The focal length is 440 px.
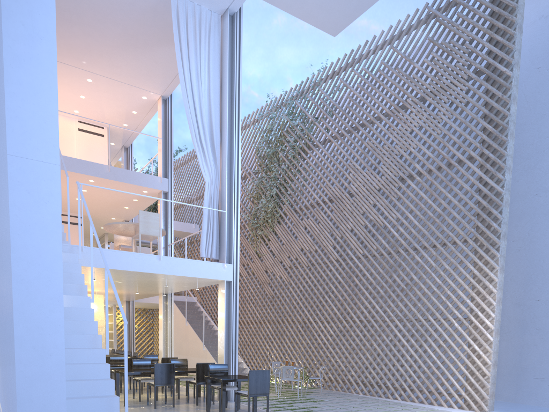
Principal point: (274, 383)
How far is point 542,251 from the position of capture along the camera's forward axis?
4719mm

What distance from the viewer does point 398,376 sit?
16.4 feet

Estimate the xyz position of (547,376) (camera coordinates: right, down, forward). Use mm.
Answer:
(2924, -71, 4722)

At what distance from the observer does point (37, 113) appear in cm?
180

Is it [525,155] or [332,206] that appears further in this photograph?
[332,206]

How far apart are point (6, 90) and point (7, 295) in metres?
0.90

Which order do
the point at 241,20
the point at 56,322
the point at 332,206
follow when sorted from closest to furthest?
the point at 56,322, the point at 241,20, the point at 332,206

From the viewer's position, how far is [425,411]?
4279 mm

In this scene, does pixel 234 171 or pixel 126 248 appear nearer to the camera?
pixel 234 171

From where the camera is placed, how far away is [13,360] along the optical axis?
194cm

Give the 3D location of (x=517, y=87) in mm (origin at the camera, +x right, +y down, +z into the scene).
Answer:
(2247, -2732, 4077)

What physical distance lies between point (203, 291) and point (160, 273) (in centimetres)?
420

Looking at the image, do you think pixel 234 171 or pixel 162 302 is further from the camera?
pixel 162 302

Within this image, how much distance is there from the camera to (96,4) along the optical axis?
4.12 metres

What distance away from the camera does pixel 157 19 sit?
169 inches

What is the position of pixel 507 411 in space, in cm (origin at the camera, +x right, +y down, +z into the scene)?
(234, 28, 443)

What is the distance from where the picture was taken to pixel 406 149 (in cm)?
478

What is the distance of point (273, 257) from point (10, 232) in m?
5.06

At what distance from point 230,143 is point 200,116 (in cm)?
36

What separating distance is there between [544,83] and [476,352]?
9.77ft

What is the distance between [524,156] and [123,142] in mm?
5812

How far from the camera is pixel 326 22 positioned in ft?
15.1

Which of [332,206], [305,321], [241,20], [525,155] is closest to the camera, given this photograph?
[241,20]
